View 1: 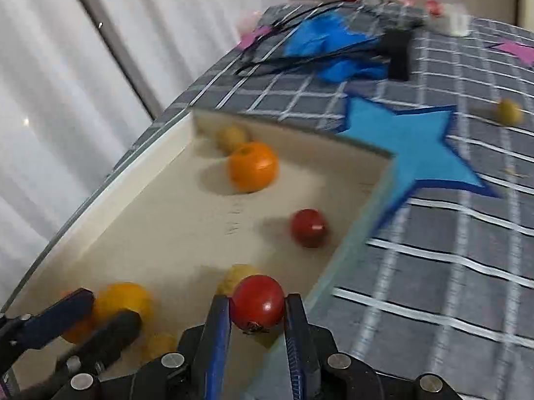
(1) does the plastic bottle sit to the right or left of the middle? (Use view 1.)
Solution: Right
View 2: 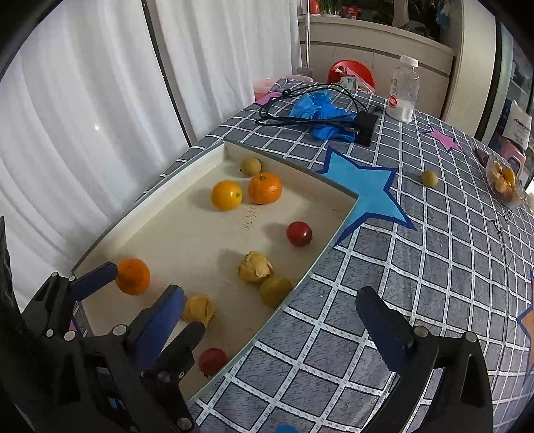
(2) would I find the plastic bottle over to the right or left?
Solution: Right
